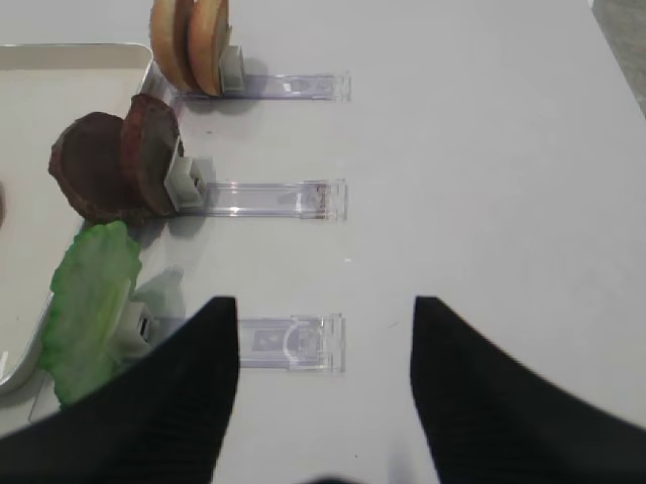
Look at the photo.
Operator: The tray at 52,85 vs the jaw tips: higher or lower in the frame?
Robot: higher
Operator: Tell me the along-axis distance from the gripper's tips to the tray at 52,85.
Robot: 36.5 cm
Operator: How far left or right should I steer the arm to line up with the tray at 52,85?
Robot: 24.6 cm left
